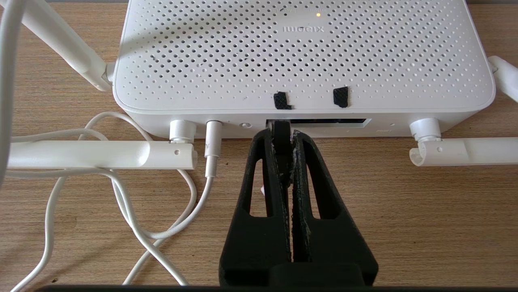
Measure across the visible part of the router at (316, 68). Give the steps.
Physical span ≈ 20.0 cm
Opposite edges: (114, 68), (490, 68)
Span in the image = 490 - 114 = 376 px
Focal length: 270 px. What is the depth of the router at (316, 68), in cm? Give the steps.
Depth = focal length * physical span / span in the image = 270 * 20.0 / 376 = 14.4 cm
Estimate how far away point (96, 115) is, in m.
0.169
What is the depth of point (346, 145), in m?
0.162
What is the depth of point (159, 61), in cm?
14.0
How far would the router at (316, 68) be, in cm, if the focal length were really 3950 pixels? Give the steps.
Depth = focal length * physical span / span in the image = 3950 * 20.0 / 376 = 210.1 cm
